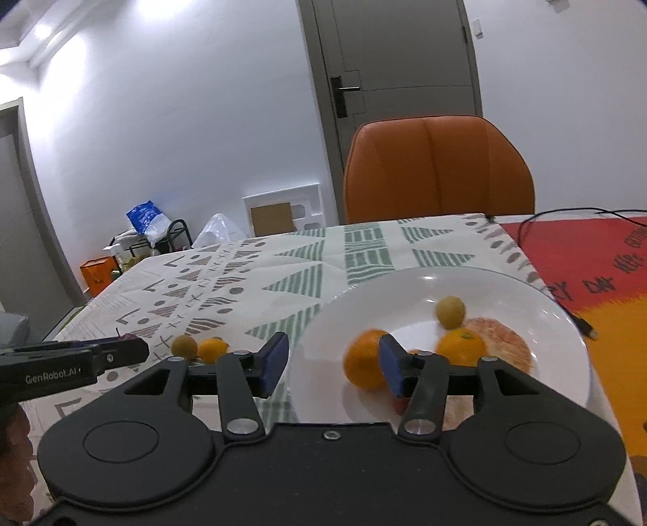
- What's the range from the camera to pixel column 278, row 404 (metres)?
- The distance between the lens and pixel column 278, row 404 is 0.210 m.
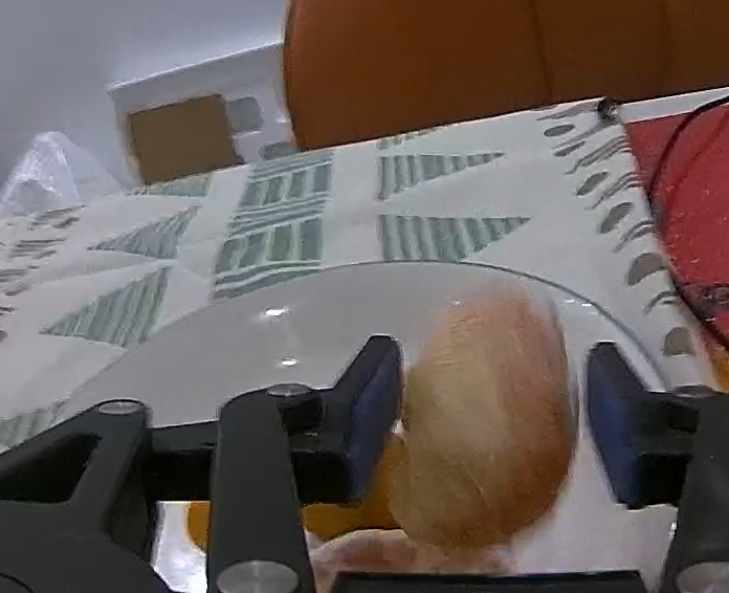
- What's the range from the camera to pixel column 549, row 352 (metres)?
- The distance between the lens and pixel column 549, row 352 is 0.130 m.
